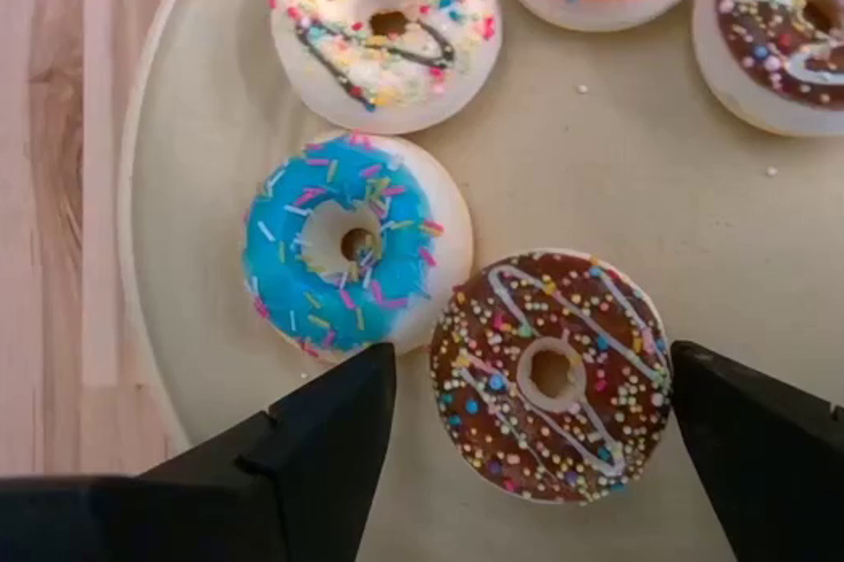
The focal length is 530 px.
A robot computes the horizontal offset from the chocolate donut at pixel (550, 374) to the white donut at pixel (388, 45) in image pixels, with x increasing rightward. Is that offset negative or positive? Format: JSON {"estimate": "negative"}
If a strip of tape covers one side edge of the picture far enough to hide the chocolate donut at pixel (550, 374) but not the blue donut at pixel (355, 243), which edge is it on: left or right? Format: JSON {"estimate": "right"}
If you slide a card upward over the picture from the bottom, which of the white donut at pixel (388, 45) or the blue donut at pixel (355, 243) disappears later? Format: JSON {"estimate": "the white donut"}
